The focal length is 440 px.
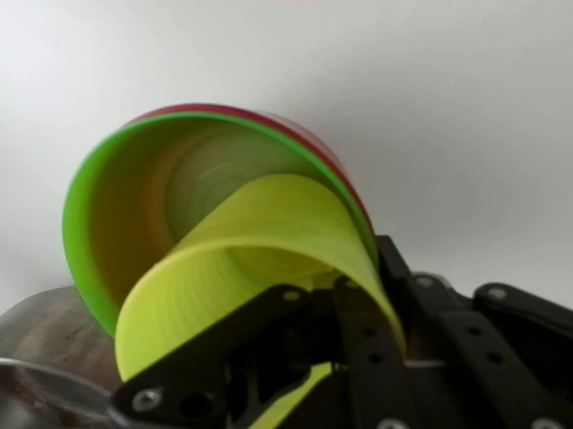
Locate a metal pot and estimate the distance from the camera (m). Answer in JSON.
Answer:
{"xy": [7, 394], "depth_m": 0.298}

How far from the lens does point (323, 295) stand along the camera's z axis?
13.1cm

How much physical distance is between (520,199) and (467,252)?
4.1cm

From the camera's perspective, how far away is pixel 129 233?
0.208 metres

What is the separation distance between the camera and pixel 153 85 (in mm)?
222

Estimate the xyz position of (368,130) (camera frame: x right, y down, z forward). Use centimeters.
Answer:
(4.2, -4.3, 22.5)

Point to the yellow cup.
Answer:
(287, 206)

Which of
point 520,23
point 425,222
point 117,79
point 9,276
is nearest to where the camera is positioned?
point 520,23

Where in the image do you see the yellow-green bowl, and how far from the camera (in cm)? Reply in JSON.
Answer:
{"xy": [118, 190], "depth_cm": 19.6}

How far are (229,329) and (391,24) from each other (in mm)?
162

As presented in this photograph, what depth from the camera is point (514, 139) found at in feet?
0.731

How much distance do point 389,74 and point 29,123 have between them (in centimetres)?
19.0

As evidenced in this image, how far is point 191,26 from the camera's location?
0.680ft

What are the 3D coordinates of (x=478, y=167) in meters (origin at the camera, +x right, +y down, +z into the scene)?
(0.101, -0.025, 0.230)

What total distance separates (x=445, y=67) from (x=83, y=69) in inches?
7.00

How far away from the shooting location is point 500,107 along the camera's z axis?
216 millimetres

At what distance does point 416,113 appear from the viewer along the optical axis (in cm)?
21.9

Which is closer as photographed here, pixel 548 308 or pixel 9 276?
pixel 548 308

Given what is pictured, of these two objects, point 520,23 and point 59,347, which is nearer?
point 520,23

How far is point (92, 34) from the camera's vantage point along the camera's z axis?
0.212 meters
